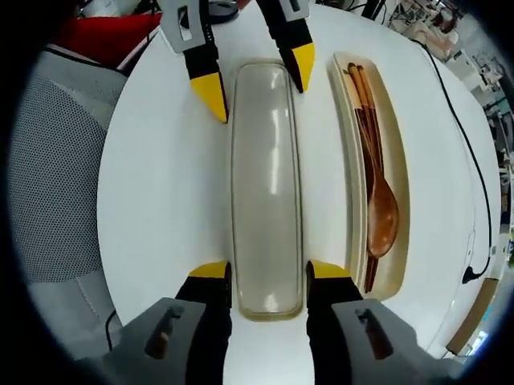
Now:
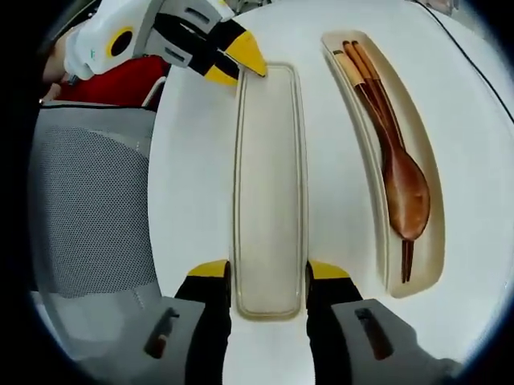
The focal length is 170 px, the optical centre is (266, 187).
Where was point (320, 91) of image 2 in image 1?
[318, 103]
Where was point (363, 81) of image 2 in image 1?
[360, 107]
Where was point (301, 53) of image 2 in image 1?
hidden
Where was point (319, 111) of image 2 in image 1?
[313, 122]
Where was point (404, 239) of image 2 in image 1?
[371, 256]
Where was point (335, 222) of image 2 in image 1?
[312, 233]
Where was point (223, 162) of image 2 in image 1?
[198, 151]
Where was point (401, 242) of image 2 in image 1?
[367, 258]
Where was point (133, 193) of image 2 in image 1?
[84, 168]
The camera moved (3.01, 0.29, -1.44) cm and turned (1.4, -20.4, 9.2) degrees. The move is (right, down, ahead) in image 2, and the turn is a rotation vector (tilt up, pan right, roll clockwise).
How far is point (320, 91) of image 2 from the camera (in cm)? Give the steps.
Same point in image 1: (318, 103)
Lens distortion: too large to triangulate
Estimated depth ≈ 12.9 cm
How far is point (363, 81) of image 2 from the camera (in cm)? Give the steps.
Same point in image 1: (360, 107)
Lens distortion: too large to triangulate
Estimated depth ≈ 10.6 cm
